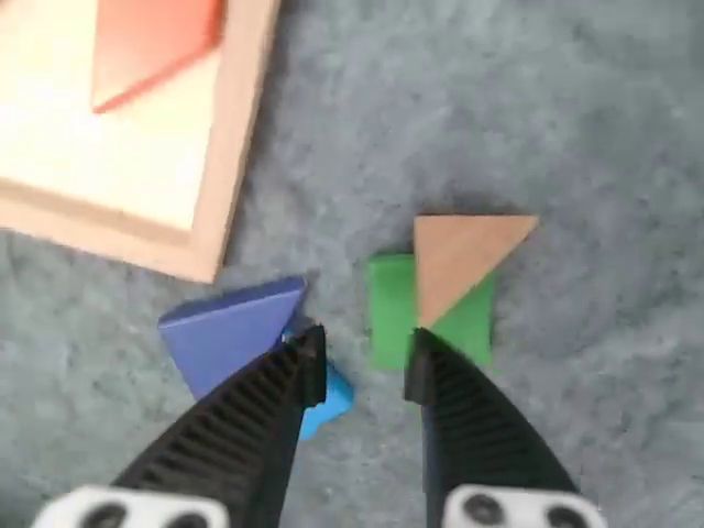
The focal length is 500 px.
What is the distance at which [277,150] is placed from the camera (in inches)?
5.39

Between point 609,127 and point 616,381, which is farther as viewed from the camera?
point 616,381

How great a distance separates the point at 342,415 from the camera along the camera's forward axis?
17.6cm

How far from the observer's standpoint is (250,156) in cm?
13.8

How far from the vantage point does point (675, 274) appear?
150 mm

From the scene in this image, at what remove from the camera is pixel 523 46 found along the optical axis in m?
0.12

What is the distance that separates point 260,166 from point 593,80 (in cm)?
9.0

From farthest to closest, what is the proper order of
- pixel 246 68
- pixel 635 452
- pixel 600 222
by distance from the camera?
pixel 635 452
pixel 600 222
pixel 246 68

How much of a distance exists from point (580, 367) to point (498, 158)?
78mm

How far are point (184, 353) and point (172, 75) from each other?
3.23 inches

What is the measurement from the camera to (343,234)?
147 mm

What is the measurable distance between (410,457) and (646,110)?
0.442 feet

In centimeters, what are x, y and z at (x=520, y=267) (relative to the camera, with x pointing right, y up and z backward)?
(5.3, -0.3, -15.1)

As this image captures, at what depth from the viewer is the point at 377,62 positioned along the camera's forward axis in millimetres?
127

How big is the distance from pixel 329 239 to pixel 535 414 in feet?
0.31

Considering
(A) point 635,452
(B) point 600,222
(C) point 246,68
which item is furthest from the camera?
(A) point 635,452

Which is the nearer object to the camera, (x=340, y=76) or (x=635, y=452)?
(x=340, y=76)

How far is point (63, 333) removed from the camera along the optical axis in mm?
164

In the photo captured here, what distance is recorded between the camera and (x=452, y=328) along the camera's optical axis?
0.15 meters

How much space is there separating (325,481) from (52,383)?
10.4 centimetres

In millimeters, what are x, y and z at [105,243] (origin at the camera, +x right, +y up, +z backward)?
(-67, 4, -140)

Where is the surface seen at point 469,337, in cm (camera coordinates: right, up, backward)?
(3.7, -2.4, -15.1)

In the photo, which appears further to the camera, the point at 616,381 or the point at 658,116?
the point at 616,381
